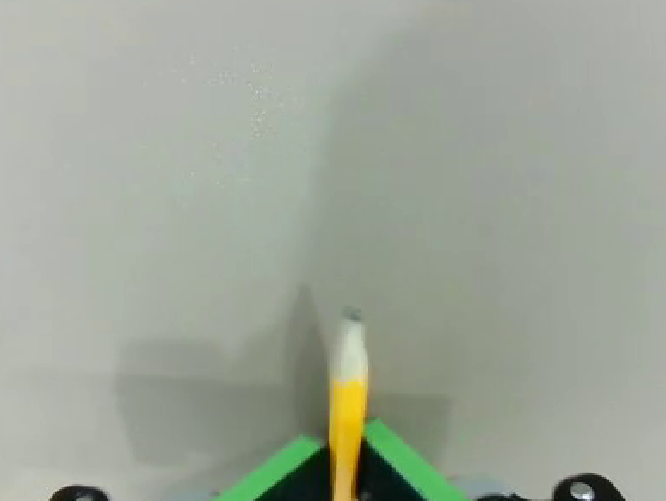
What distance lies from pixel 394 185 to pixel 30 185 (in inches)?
3.11

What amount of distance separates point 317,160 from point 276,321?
0.125ft

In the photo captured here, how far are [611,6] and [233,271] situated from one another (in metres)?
0.097

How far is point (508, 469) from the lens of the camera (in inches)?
6.22

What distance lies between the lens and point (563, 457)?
0.157 m

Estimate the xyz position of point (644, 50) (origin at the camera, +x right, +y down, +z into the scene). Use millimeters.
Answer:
(64, -41, 113)

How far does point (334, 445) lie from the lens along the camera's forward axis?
0.471 ft

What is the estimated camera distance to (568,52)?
11.4cm

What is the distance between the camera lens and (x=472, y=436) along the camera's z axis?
0.503 feet

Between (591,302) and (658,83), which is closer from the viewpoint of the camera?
(658,83)

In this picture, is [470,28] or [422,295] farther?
[422,295]

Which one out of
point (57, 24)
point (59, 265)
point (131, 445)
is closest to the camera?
point (57, 24)

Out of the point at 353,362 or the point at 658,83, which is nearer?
the point at 658,83

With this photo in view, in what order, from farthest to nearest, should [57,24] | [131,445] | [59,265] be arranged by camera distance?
[131,445] → [59,265] → [57,24]

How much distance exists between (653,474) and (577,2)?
13.4 centimetres

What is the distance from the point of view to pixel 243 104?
120mm

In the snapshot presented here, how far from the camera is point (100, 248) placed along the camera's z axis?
13.3cm

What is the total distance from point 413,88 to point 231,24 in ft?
0.122

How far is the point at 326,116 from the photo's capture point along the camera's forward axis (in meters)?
0.121

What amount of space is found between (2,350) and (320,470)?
8.6cm

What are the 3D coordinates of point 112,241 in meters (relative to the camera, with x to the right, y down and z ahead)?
(-0.048, -0.002, 0.132)

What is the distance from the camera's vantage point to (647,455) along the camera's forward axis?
6.20 inches

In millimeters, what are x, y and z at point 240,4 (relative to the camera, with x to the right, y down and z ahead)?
(-18, -47, 112)
